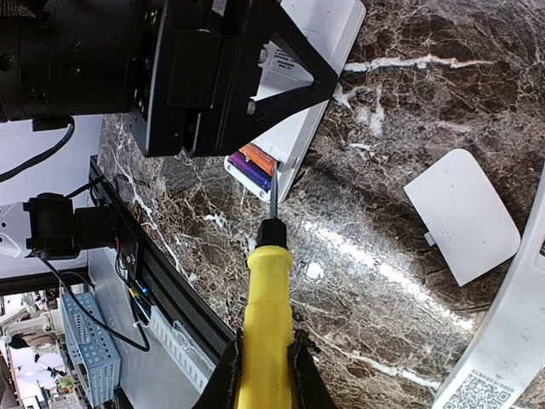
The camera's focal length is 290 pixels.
Operator: how far apart the yellow-handled screwdriver at 266,315 and the QR code at 478,394
Report lengths in centimeters.
Robot: 10.8
Operator: how far apart the spot at 153,211 and the spot at 490,316
Report lengths in centimeters.
Robot: 32.2
Operator: how far apart the spot at 356,305 and the spot at 39,322
Report lengths in centimeters.
Robot: 130.3
Operator: how far apart the spot at 391,101 and the spot at 182,18
Report lengths in centimeters.
Robot: 10.9
